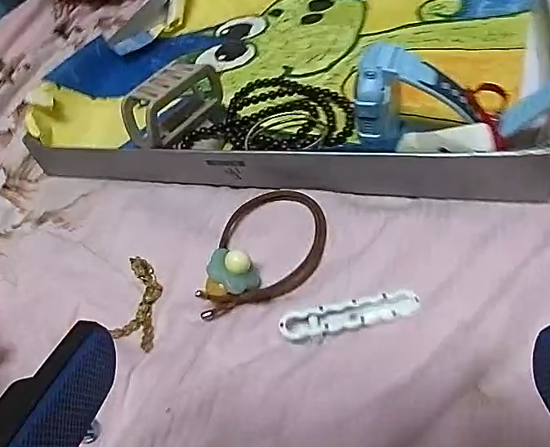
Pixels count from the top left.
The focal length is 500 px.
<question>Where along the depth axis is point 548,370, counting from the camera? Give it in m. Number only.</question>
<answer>0.097</answer>
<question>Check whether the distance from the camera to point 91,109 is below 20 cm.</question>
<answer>no</answer>
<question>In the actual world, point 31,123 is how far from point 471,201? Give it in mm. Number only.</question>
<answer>301</answer>
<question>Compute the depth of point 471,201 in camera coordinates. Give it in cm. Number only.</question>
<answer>22.1</answer>
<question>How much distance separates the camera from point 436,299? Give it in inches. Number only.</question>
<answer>7.7</answer>
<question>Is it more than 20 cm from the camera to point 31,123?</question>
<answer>yes</answer>
